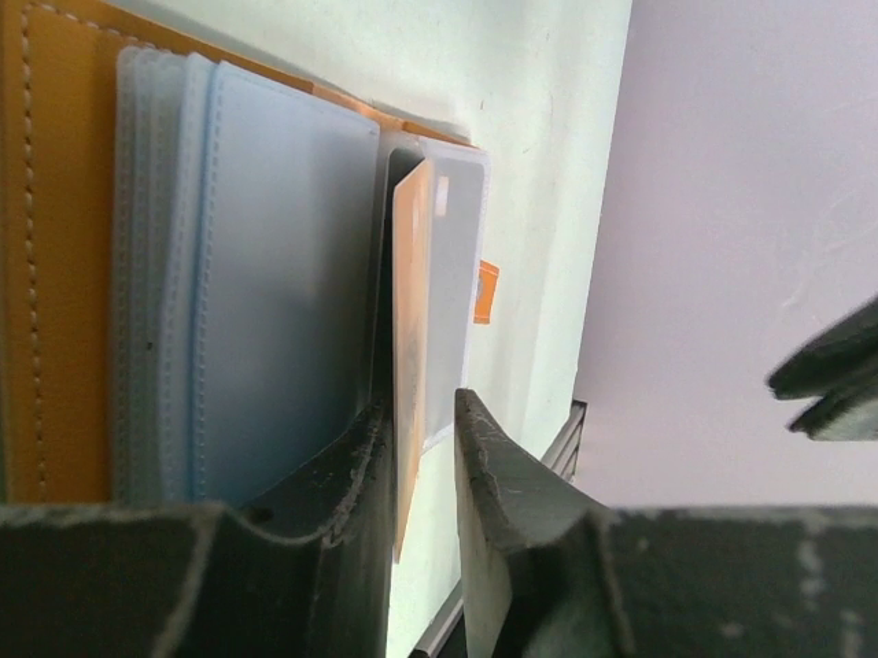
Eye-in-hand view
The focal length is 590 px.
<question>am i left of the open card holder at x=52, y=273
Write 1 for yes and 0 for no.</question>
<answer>0</answer>
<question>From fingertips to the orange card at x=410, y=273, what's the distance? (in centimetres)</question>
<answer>3.2</answer>
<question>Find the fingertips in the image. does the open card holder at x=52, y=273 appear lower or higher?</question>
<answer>higher</answer>
